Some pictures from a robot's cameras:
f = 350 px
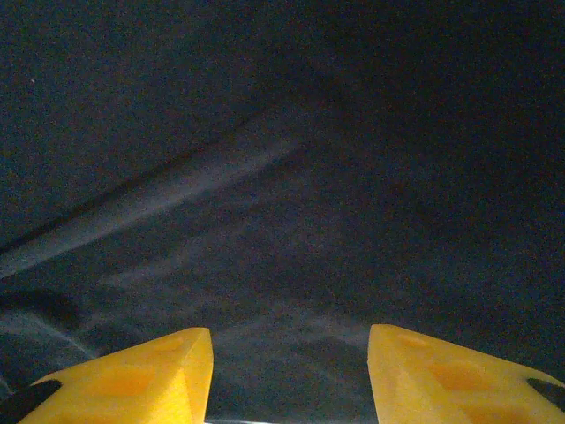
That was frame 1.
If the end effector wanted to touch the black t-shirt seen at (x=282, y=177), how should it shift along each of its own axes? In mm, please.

left by 2 millimeters / up by 14 millimeters / forward by 90 millimeters

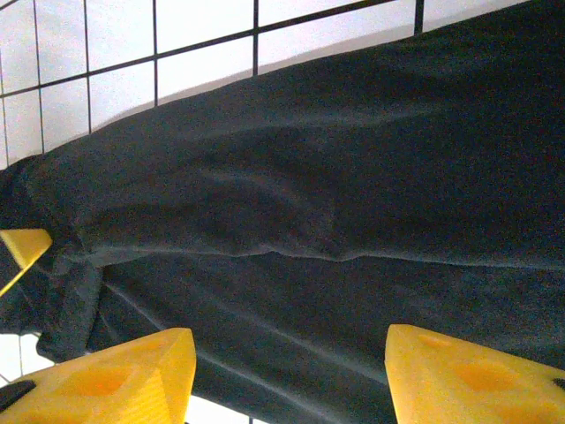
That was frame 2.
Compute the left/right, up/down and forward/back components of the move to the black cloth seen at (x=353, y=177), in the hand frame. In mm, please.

right by 36 millimeters / up by 7 millimeters / forward by 109 millimeters

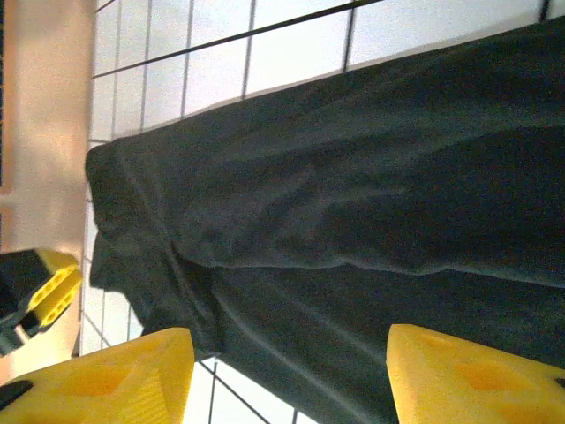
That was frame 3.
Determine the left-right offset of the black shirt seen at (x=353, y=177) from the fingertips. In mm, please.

right by 39 millimeters

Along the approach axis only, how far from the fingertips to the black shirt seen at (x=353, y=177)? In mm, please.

approximately 123 millimeters

